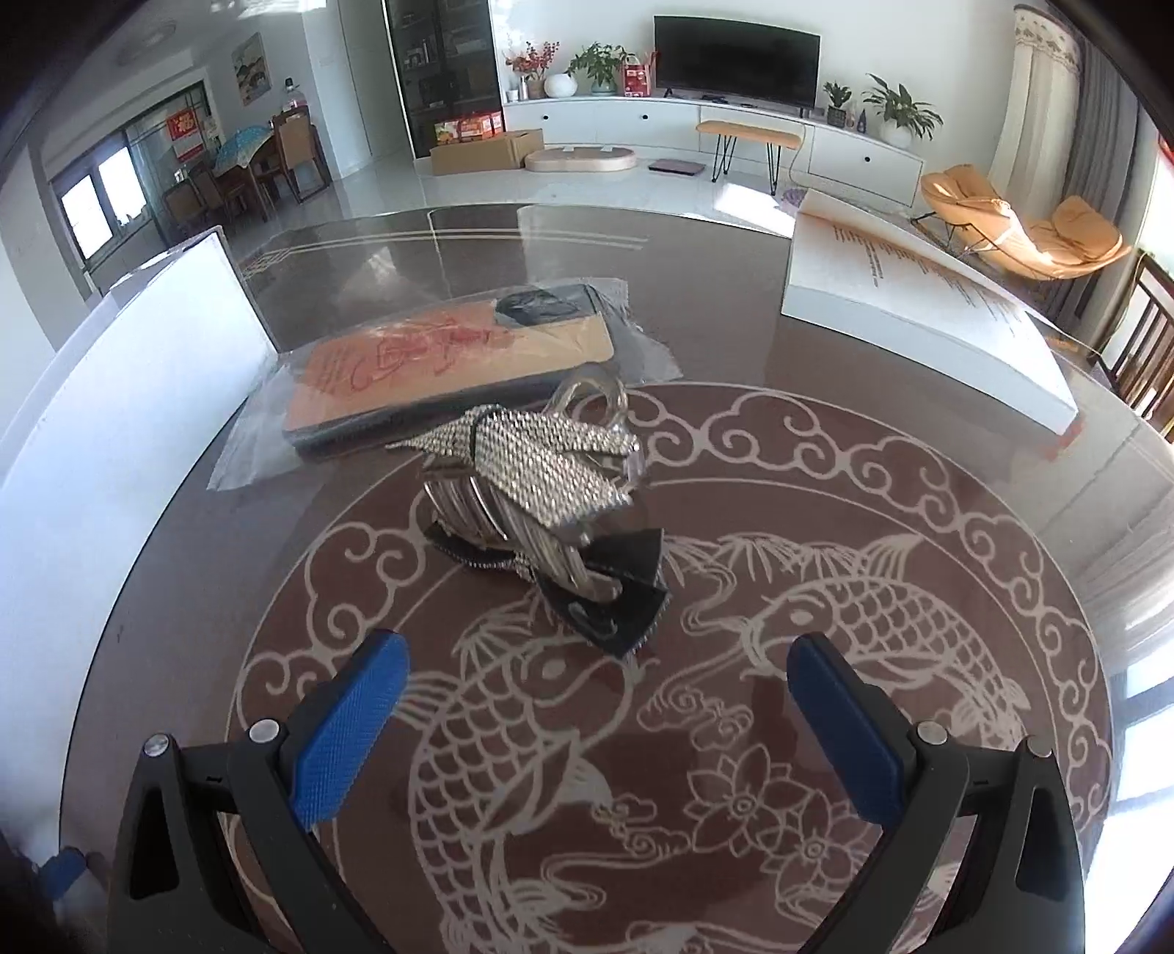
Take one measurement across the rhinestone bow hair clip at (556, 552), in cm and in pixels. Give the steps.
Physical size ≈ 6.1 cm
Edges: (502, 407), (588, 638)
Size in the image = √((588 - 502)² + (638 - 407)²) = 246 px
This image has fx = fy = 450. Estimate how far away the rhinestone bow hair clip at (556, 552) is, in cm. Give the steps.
Distance = focal length · physical size / size in the image = 450 · 6.1 / 246 = 11.2 cm
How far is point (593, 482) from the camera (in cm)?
10.4
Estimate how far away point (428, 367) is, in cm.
18.4
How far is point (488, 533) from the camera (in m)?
0.124
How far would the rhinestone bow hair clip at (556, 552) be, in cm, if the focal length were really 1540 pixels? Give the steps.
Distance = focal length · physical size / size in the image = 1540 · 6.1 / 246 = 38.2 cm
